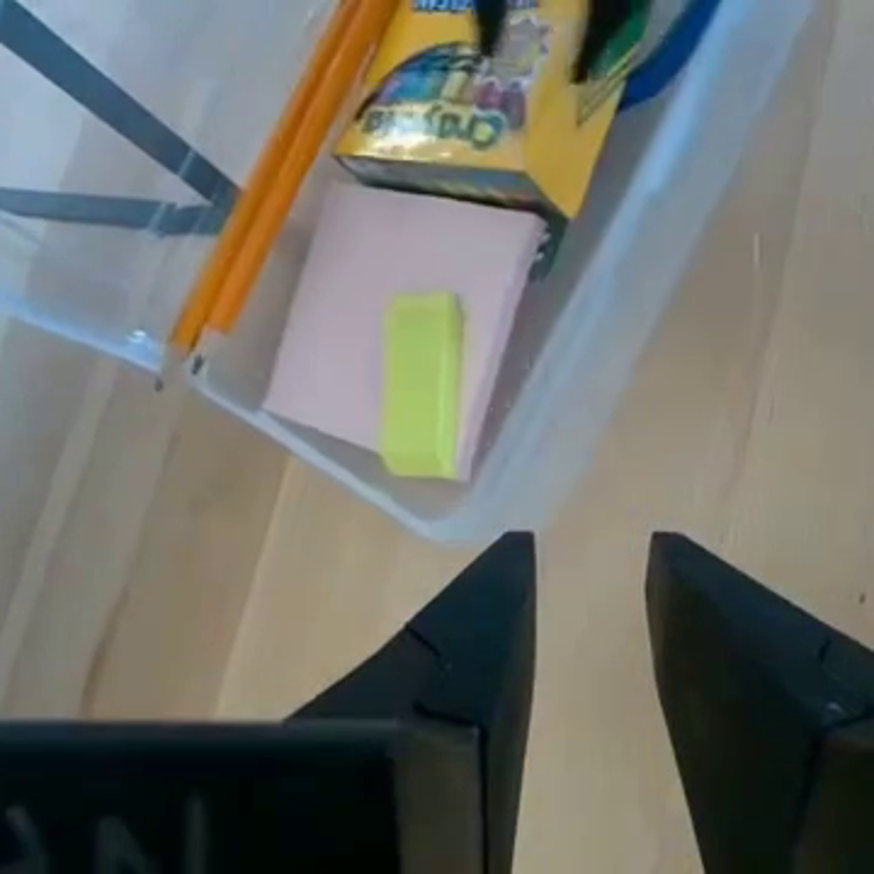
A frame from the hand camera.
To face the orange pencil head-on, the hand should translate 9cm to the left and 5cm up.
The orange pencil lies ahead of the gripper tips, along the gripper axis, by 14cm.
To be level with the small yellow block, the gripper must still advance 12cm.
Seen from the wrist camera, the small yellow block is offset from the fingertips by 4cm to the left.
